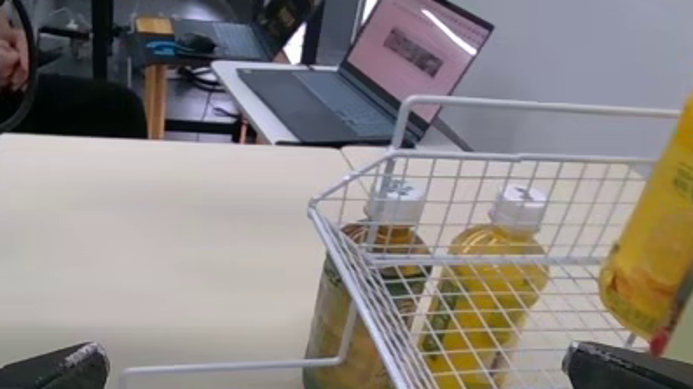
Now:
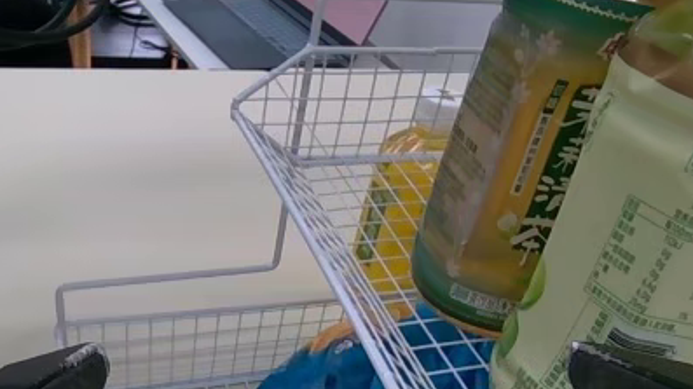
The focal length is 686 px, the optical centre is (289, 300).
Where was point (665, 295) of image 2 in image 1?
out of view
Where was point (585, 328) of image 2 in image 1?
out of view
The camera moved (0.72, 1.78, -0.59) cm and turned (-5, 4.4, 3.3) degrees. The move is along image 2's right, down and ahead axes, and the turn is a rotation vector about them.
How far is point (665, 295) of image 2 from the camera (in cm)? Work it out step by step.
Match in image 1: out of view, so can't triangulate
Depth by eye ≈ 14.9 cm
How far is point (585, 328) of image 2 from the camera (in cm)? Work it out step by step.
Match in image 1: out of view, so can't triangulate
Depth by eye ≈ 16.7 cm
